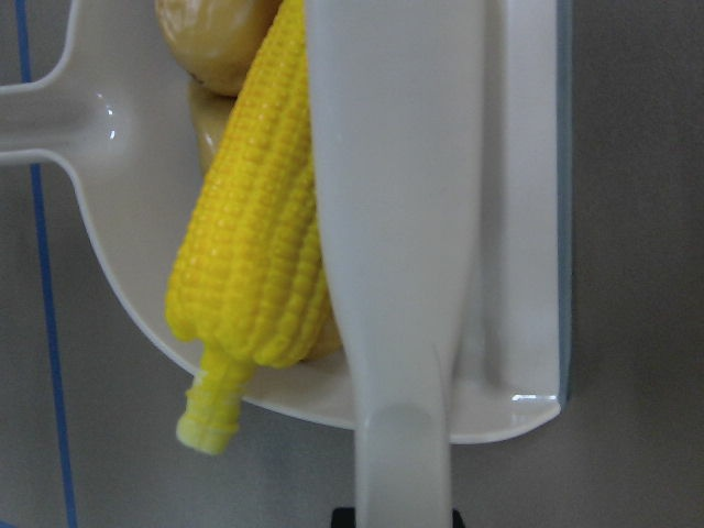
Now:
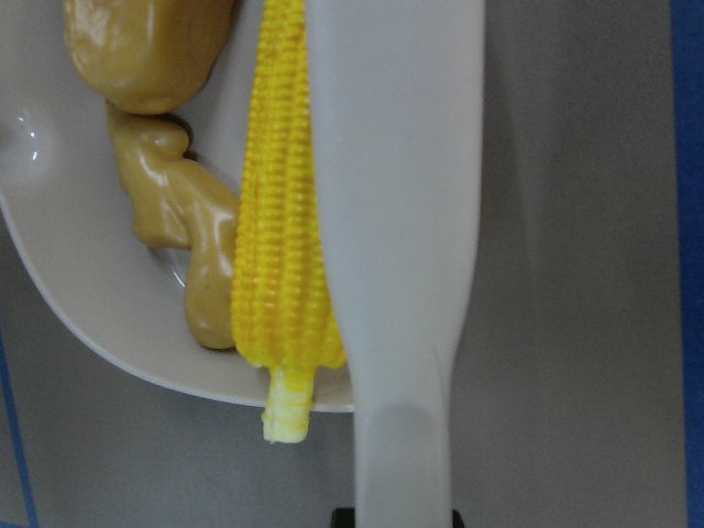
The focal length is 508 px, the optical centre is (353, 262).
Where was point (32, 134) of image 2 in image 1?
[111, 112]
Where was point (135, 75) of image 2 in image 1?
[230, 43]
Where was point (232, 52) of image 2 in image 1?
hidden
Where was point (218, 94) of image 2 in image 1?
hidden
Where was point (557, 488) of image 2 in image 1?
out of view
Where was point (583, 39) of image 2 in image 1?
out of view
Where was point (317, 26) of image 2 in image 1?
moved
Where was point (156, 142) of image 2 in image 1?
hidden
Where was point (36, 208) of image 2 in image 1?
[111, 190]
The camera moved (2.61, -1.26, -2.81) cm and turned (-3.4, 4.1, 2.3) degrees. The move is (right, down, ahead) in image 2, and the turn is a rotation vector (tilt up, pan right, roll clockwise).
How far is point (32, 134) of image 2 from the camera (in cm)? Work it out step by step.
Same point in image 1: (111, 112)
Lens distortion: small
Corrected for the turn = (111, 112) rotated by (3.4, -4.1, -2.3) degrees = (52, 83)
Disparity in y = 83 - 134 = -51 px
Pixels from centre = 83 - 262 = -179 px
Depth = (focal length * move down - pixels from centre * move ahead) / disparity = (508 * (-1.26) - (-179) * (-2.81)) / (-51) = (-640.08 - 502.99) / (-51) = -1143.07 / (-51) = 22.4 cm
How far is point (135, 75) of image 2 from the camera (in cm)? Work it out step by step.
Same point in image 1: (230, 43)
Lens distortion: small
Corrected for the turn = (230, 43) rotated by (3.4, -4.1, -2.3) degrees = (177, 7)
Disparity in y = 7 - 75 = -68 px
Pixels from centre = 7 - 262 = -255 px
Depth = (focal length * move down - pixels from centre * move ahead) / disparity = (508 * (-1.26) - (-255) * (-2.81)) / (-68) = (-640.08 - 716.55) / (-68) = -1356.63 / (-68) = 20.0 cm
